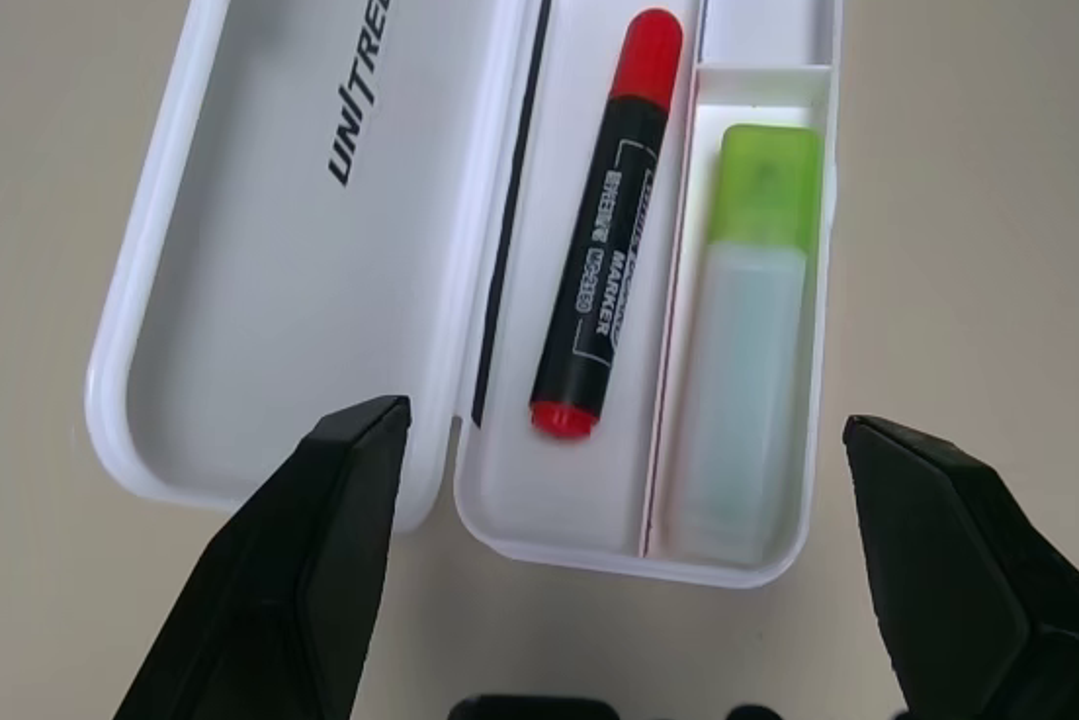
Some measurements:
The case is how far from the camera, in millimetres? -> 177 millimeters.
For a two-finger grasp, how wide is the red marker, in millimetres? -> 18 millimeters.
